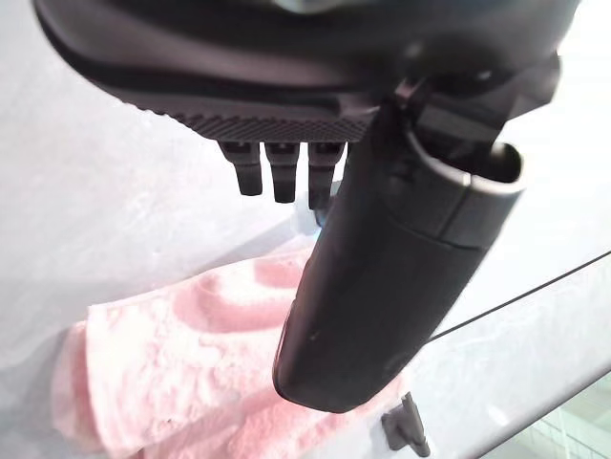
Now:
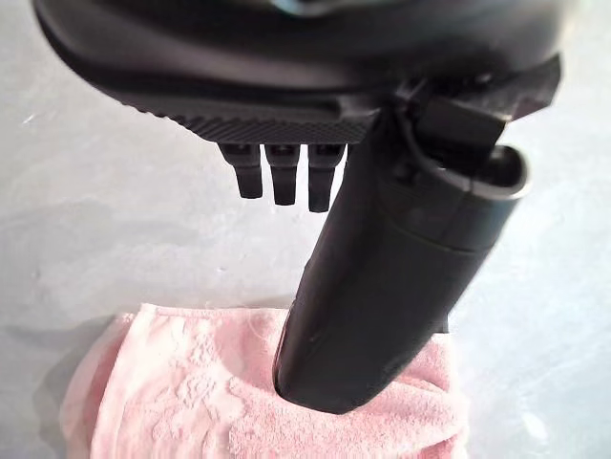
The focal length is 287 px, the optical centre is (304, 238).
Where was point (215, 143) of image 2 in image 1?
on the gripper
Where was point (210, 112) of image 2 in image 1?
on the gripper
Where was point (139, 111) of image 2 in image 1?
on the gripper
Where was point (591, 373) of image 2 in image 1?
[562, 438]
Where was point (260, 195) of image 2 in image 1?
on the gripper
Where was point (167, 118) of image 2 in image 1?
on the gripper
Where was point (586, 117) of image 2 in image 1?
out of view
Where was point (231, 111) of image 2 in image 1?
on the gripper
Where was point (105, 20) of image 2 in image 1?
on the gripper
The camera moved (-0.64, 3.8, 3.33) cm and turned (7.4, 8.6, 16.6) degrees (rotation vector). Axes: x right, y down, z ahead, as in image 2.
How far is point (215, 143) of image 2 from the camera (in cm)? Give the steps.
In image 1: it moves with the camera, so can't triangulate
Depth by eye ≈ 4.8 cm
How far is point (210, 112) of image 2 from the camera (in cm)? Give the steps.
In image 1: it moves with the camera, so can't triangulate
Depth by eye ≈ 4.8 cm
